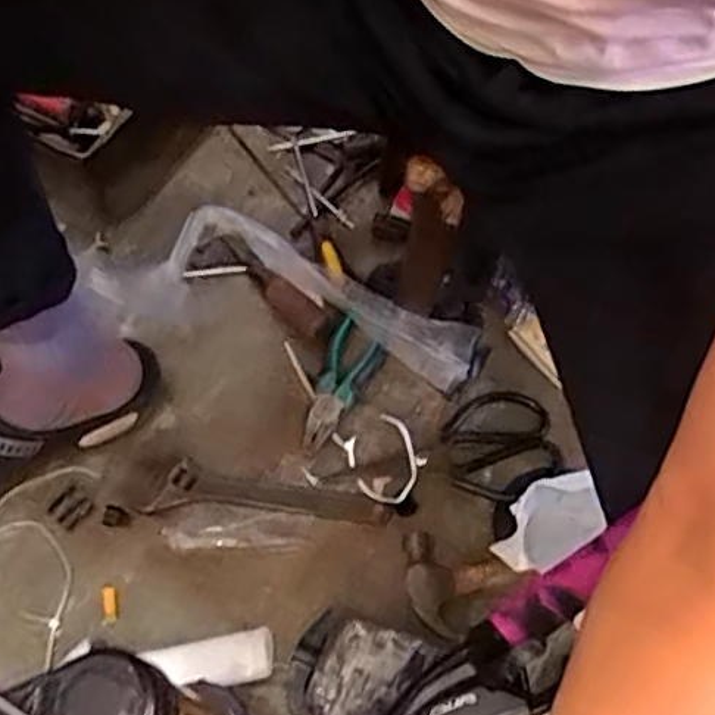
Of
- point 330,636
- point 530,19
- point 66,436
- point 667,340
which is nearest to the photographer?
point 530,19

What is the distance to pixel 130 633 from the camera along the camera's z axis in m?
0.704

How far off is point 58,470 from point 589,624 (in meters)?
0.535

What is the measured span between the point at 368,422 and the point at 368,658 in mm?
232

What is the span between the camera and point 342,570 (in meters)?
0.730

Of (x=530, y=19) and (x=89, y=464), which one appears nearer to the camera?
(x=530, y=19)

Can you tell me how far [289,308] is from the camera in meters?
0.826

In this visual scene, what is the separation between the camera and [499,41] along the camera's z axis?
429mm

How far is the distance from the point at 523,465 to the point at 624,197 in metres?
0.358

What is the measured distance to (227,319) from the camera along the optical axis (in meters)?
0.871

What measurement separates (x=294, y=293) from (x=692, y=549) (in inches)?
21.65

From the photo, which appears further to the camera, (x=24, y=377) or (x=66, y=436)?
(x=66, y=436)

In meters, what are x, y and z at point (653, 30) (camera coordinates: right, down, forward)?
(0.148, -0.164, 0.419)

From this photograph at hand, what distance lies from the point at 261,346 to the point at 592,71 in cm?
49.1

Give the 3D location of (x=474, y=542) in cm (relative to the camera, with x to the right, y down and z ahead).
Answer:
(10.7, 16.9, 74.7)

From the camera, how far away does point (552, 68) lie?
43.6cm

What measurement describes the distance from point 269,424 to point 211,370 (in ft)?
0.279

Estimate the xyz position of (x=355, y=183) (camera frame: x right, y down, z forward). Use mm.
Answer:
(-3, -196, 931)

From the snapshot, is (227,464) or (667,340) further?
(227,464)

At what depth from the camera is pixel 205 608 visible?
71.4 centimetres

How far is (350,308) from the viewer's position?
83.7cm

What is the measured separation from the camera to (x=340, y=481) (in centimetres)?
77.1

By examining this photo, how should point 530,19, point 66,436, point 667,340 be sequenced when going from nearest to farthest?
point 530,19, point 667,340, point 66,436
